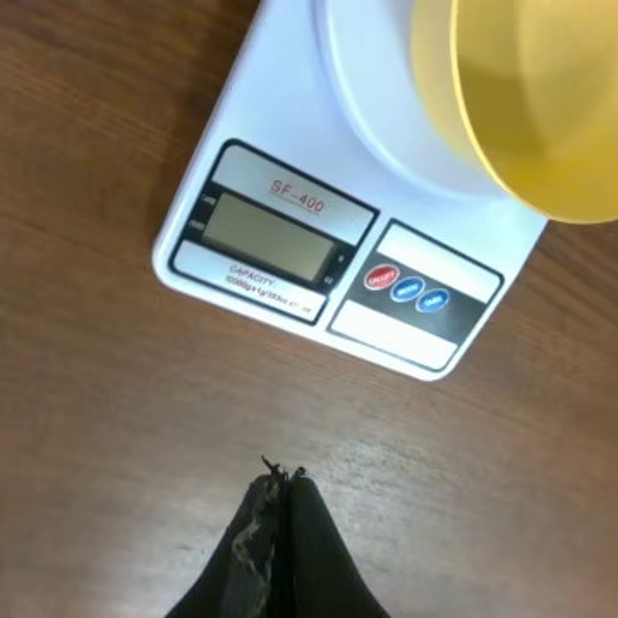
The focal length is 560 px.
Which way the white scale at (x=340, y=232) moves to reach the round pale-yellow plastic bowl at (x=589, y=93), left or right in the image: right.
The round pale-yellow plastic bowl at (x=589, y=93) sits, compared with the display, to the right in the photo.
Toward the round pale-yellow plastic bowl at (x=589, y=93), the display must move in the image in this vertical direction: up.
